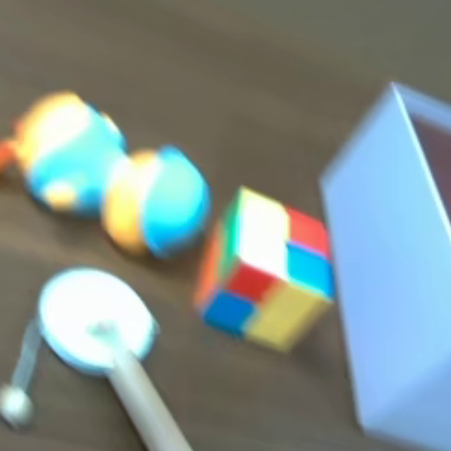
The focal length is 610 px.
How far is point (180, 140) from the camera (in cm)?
41.6
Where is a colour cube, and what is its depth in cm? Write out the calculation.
Location: (266, 283)
Edges: (243, 336), (294, 210)
Size in pixels = sqrt((294 - 243)**2 + (336 - 210)**2) = 136 px
Actual size ~ 6.9 cm
Depth = focal length * actual size / size in pixels = 610 * 6.9 / 136 = 30.9 cm
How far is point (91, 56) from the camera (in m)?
0.450
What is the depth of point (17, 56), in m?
0.414
